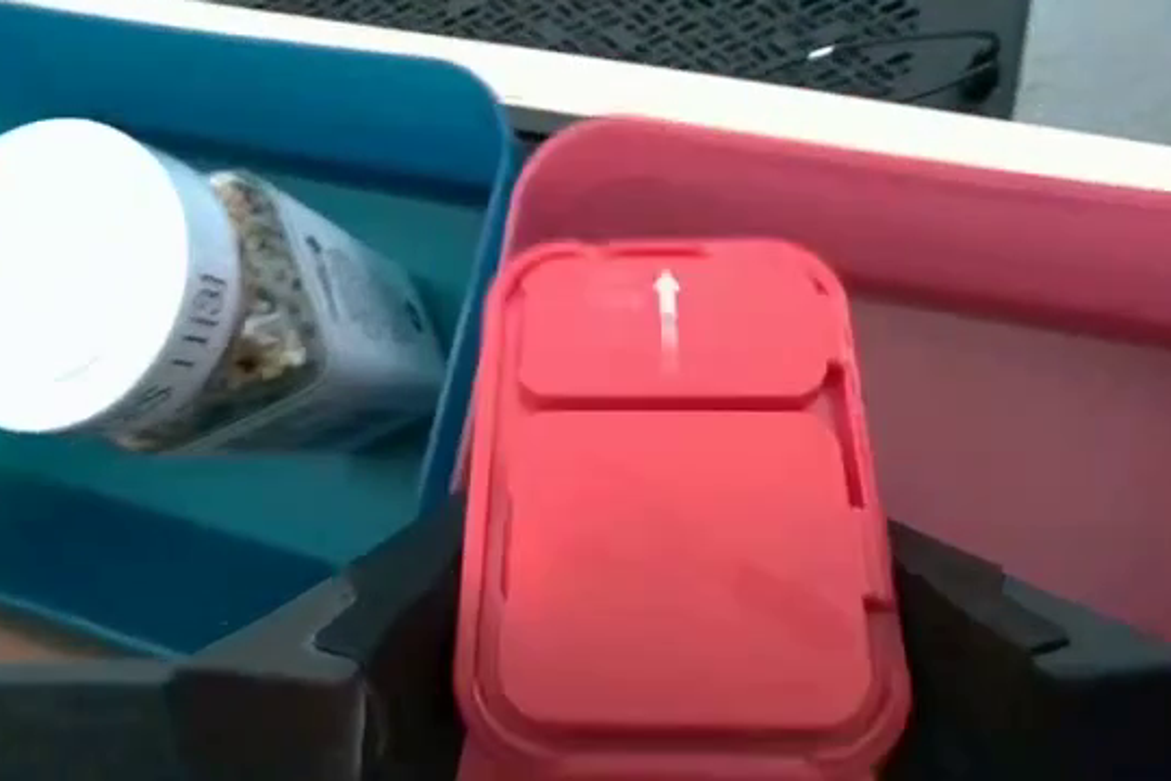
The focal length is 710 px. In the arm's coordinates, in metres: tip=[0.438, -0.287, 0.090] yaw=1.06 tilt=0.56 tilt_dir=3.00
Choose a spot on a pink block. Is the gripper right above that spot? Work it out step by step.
Pink block: pixel (673, 521)
Where the gripper would land: (653, 517)
Gap right in the picture ≈ 0.007 m
Gap up in the picture ≈ 0.000 m
Picture right, in the arm's axes = (cos(yaw), sin(yaw)) = (cos(1.06), sin(1.06)) = (0.489, 0.872)
Picture up, in the arm's axes = (-sin(yaw), cos(yaw)) = (-0.872, 0.489)
Move = gap right × picture right + gap up × picture up = 0.007 × (0.489, 0.872) + 0.000 × (-0.872, 0.489) = (0.003, 0.006) m
Target = tip + move = (0.438, -0.287) + (0.003, 0.006) = (0.441, -0.281) m
Length of the move = √(0.003² + 0.006²) = 0.007 m
Lined up (within 0.02 m)? 0.007 < 0.02, so yes
